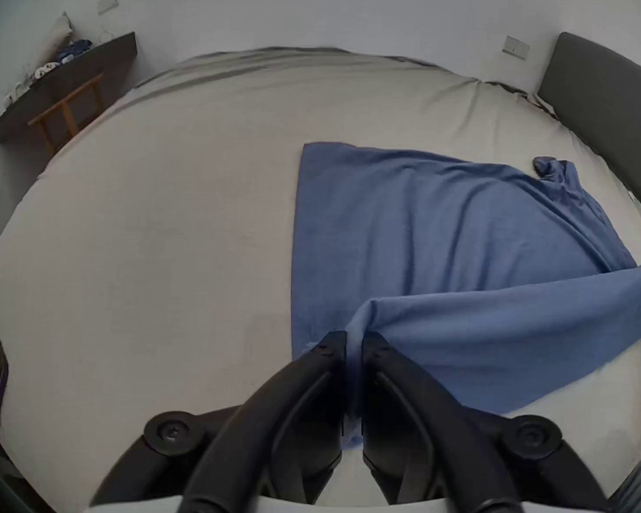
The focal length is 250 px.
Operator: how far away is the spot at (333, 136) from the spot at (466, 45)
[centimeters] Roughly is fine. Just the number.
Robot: 109
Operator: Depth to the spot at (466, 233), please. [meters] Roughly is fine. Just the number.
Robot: 0.27
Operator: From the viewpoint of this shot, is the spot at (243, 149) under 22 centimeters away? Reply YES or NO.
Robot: NO.
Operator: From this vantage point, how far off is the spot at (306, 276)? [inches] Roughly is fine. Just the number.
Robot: 9
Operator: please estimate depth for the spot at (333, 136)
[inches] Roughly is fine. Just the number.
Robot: 15
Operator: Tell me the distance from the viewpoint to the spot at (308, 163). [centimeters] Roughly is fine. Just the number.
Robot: 33
